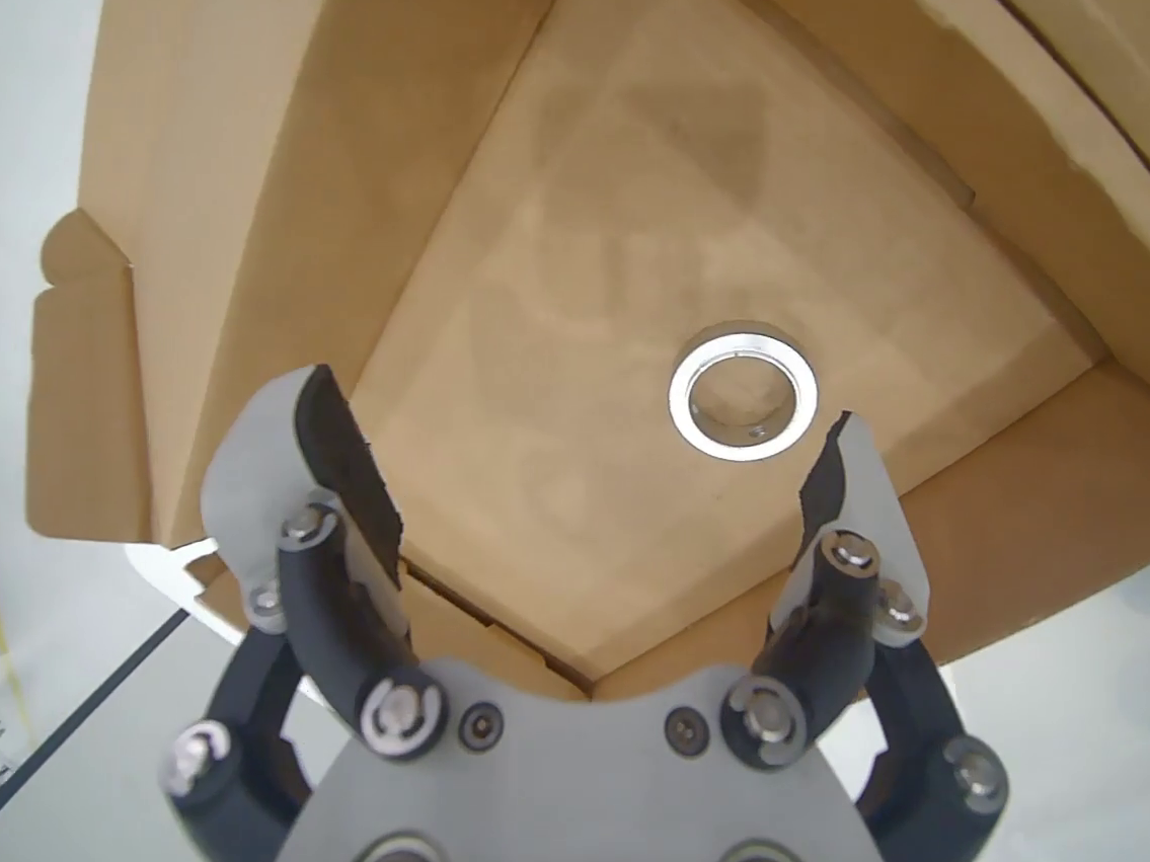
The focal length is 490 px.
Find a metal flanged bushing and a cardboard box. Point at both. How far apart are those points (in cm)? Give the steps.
Metal flanged bushing: pixel (754, 441), depth ≈ 17.5 cm
Cardboard box: pixel (461, 129), depth ≈ 15.0 cm
Gap across the image ≈ 14.2 cm
Depth gap = 17.5 − 15.0 = 2.5 cm
Distance = √(gap across the image² + depth gap²) = √(14.2² + 2.5²) = 14.4 cm
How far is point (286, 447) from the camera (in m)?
0.081
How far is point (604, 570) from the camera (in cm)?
23.7
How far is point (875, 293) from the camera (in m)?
0.152
